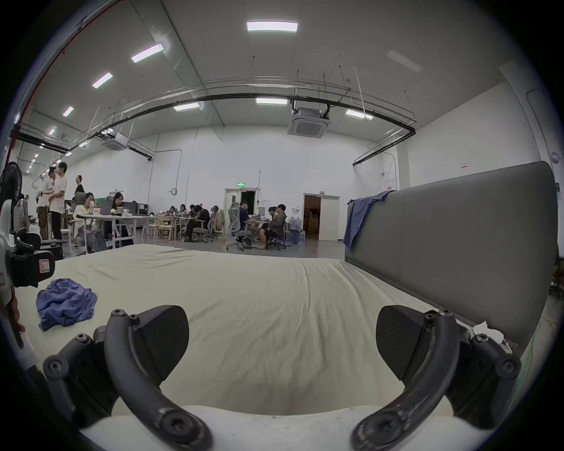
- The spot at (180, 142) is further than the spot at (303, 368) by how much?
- 6.58 metres
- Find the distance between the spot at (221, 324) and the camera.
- 0.41 metres
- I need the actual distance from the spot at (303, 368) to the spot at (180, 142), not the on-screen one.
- 9.54 metres
